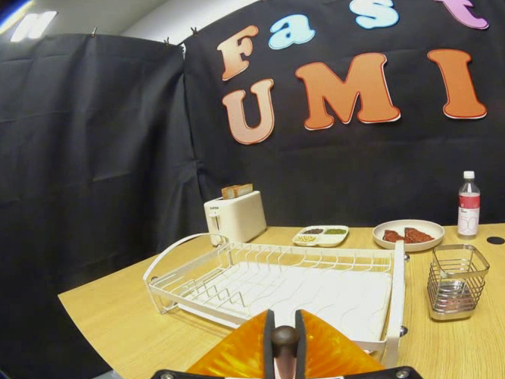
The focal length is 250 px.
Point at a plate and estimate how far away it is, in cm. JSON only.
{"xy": [324, 239], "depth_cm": 68.3}
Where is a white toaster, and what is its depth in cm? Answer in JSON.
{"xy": [233, 214], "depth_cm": 71.0}
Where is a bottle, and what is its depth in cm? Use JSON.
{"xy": [469, 195], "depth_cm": 49.0}
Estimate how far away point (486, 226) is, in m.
0.549
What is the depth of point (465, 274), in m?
0.243
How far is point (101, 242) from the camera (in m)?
0.862
